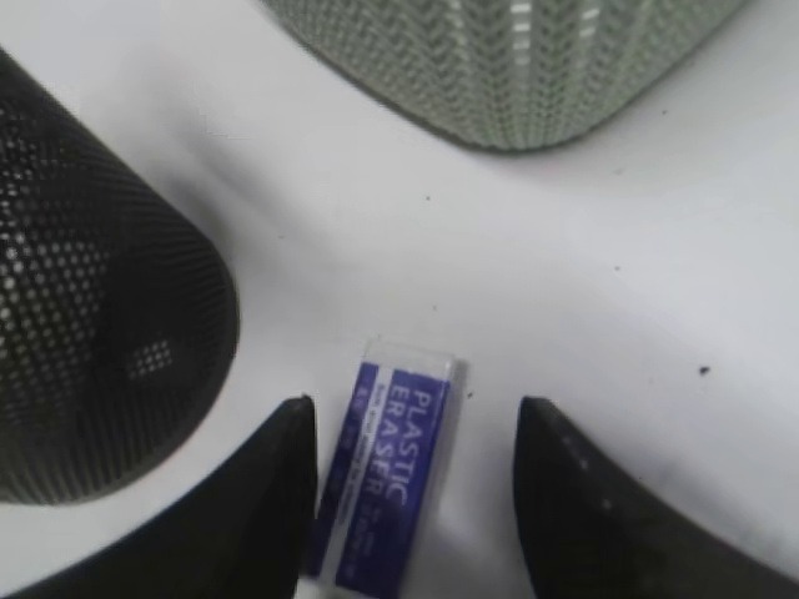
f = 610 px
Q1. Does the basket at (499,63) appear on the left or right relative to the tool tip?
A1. The basket at (499,63)? right.

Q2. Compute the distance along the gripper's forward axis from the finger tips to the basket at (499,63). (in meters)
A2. About 0.011 m, forward only.

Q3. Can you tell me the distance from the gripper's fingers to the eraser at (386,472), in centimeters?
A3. 0.6 cm from the fingertips.

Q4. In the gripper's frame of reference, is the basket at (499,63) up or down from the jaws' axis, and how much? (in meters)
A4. It's 0.072 m up in the gripper's frame.

